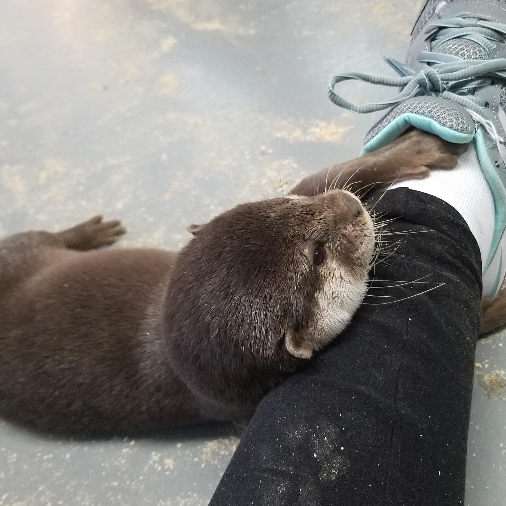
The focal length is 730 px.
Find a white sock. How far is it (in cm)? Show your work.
Pixel: (463, 196)
Edges: (440, 169), (493, 233)
Span in the image = √((493 - 440)² + (233 - 169)²) = 83 px
Actual span ≈ 5.1 cm
Depth = focal length × actual span / span in the image = 730 × 5.1 / 83 = 44.9 cm
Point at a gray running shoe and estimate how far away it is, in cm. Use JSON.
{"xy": [484, 47], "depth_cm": 51.4}
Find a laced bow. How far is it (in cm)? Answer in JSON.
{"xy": [443, 68], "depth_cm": 50.5}
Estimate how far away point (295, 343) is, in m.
0.399
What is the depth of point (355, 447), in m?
0.354
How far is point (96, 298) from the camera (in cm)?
51.0
